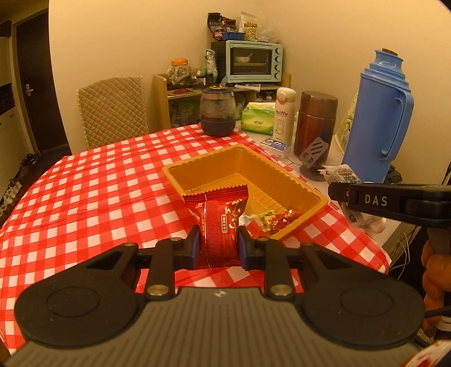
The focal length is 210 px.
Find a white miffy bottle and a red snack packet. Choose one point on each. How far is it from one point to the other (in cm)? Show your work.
White miffy bottle: at (285, 103), depth ≈ 58.3 cm
Red snack packet: at (220, 208), depth ≈ 14.4 cm
Gap in the image plane ≈ 31.4 cm
Depth gap = 58.3 − 14.4 = 43.9 cm
Distance = √(gap in the image plane² + depth gap²) = √(31.4² + 43.9²) = 54.0 cm
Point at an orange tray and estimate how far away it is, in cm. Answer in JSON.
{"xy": [273, 189], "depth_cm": 43.7}
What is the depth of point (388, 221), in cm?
36.3
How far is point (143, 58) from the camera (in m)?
1.201
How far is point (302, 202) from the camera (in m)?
0.380
